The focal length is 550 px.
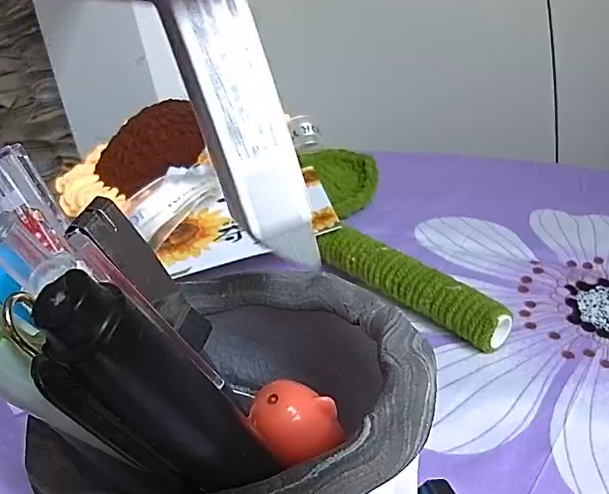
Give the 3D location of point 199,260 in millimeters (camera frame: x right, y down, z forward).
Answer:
(-59, 7, 305)

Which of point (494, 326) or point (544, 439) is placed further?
point (494, 326)

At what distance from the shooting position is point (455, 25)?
59.8 cm

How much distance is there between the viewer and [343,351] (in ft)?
0.349

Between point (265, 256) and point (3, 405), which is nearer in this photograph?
point (3, 405)

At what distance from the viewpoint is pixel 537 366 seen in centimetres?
21.7

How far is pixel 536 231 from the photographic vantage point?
0.325 m

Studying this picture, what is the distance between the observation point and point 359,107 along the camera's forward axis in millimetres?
712

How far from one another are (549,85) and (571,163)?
0.098 meters

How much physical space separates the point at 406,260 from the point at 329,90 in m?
0.503

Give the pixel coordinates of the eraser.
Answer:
[245,128]

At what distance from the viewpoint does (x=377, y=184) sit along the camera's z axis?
1.302 feet

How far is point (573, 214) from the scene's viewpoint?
0.341 metres

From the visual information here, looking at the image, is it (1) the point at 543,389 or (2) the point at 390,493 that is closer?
(2) the point at 390,493

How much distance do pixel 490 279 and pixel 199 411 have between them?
0.801 feet

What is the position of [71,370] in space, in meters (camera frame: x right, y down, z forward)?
(-0.027, 0.014, 0.058)

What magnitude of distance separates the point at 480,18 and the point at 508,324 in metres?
0.479

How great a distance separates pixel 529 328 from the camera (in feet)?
0.794
